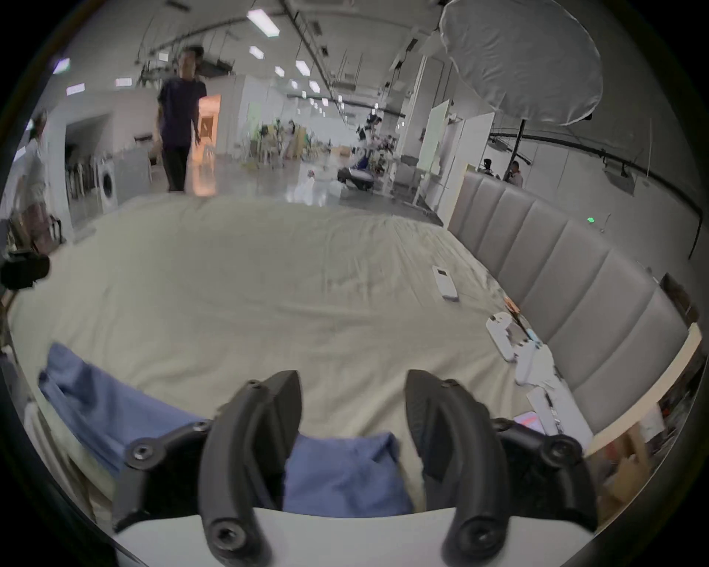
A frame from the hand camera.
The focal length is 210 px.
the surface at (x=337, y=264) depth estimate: 54.8 centimeters
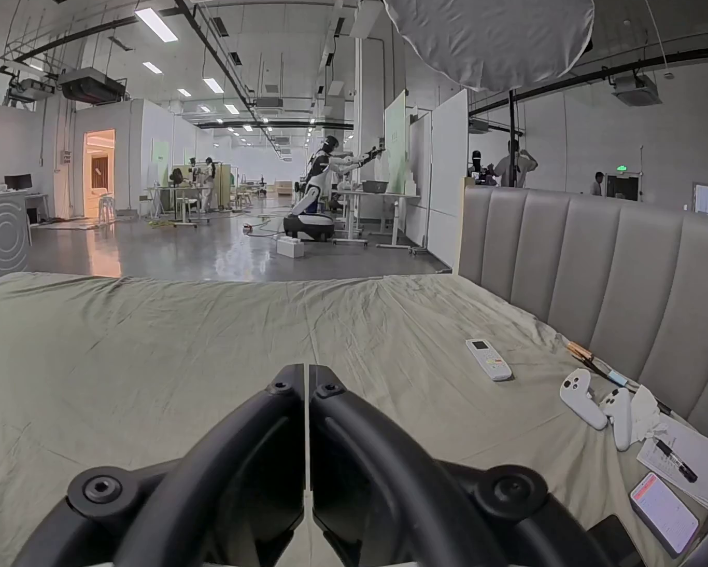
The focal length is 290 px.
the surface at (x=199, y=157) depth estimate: 609.0 centimeters
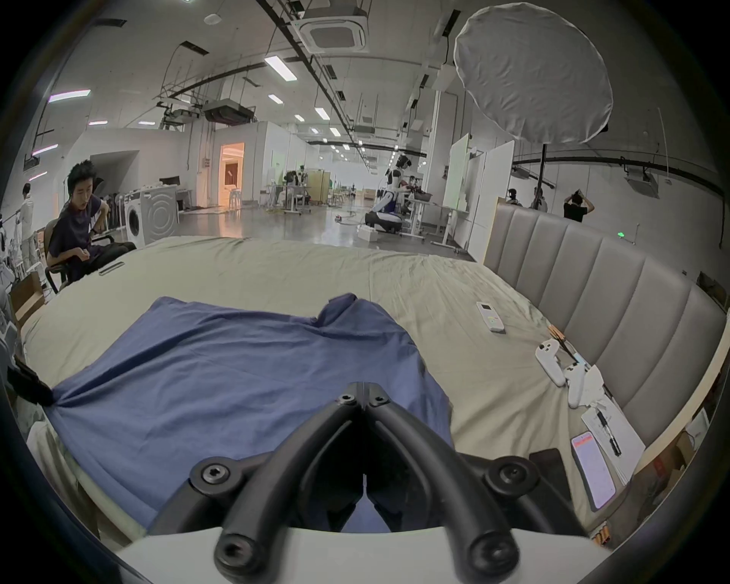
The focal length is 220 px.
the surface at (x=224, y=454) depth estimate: 17.5 centimeters
